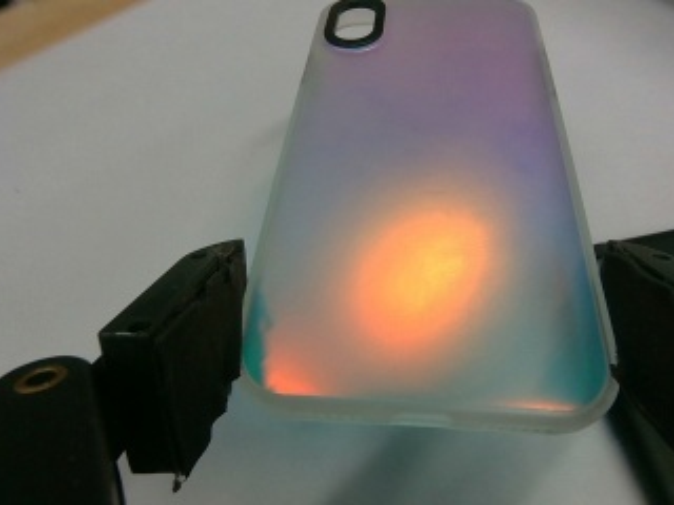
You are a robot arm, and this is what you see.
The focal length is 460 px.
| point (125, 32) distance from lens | 26.9 cm |
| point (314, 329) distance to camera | 8.2 cm |
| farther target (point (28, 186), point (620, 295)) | Point (28, 186) |
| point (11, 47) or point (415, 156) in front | Point (415, 156) |
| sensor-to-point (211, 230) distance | 19.5 cm |
